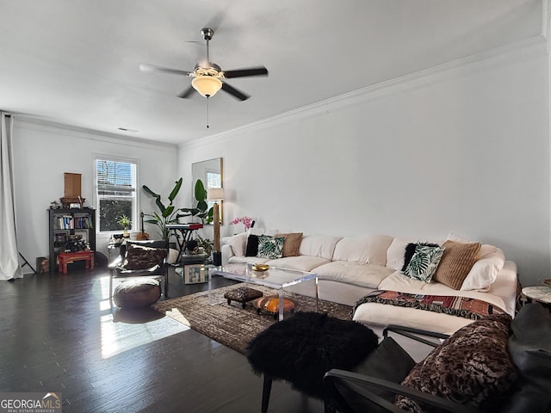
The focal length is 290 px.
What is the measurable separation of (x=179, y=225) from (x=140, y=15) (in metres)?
4.34

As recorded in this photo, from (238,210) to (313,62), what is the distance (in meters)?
3.49

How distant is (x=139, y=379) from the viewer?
205 cm

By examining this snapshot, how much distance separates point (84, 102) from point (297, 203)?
3746 millimetres

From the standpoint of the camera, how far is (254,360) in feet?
5.30

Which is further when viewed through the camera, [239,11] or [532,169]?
[532,169]

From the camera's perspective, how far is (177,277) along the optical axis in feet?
16.6

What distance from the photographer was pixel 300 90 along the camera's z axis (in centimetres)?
420

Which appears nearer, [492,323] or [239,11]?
[492,323]

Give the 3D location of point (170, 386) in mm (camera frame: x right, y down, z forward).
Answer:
(-704, 1214, 1978)

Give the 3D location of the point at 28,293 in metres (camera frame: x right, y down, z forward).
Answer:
(-3.45, 1.22, 4.11)

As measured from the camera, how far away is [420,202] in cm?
378

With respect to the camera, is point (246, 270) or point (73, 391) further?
point (246, 270)

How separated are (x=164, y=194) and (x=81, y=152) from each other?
79.1 inches

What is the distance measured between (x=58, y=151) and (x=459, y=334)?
705 cm

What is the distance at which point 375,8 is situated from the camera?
244cm

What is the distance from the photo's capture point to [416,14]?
8.33 ft

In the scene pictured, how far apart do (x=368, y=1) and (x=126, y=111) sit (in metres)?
4.23

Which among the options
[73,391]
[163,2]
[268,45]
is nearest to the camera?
[73,391]

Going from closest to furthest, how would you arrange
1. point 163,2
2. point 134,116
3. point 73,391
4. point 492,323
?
point 492,323, point 73,391, point 163,2, point 134,116

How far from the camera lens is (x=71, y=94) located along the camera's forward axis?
4.24 metres

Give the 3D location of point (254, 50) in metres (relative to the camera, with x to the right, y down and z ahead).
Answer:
(-0.22, -1.62, 3.04)

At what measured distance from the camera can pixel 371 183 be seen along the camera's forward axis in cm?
422
